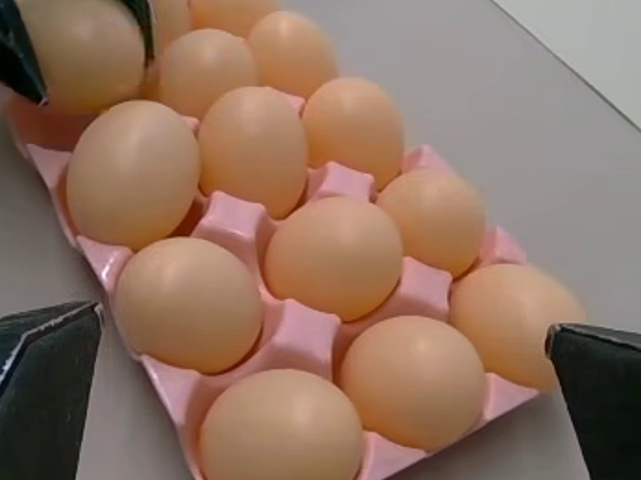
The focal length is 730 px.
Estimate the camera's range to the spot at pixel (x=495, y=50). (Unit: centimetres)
Close to 42.2 cm.
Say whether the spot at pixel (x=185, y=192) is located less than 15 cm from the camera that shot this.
No.
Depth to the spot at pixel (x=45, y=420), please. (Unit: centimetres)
It's about 7.4 cm away.
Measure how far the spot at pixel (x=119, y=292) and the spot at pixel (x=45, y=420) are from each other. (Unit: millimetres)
Just about 138 mm.
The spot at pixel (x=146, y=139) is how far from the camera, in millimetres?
230 mm or so.
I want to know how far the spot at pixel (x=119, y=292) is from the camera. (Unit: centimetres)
It's 20.9 cm away.
